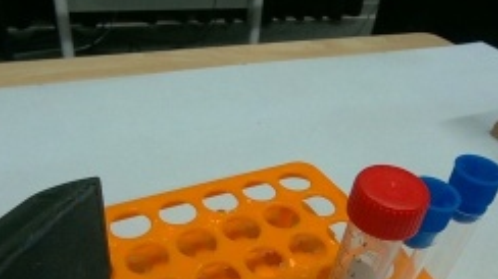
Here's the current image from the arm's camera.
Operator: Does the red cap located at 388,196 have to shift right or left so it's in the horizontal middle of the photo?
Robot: left
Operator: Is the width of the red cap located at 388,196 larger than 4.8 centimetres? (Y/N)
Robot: N
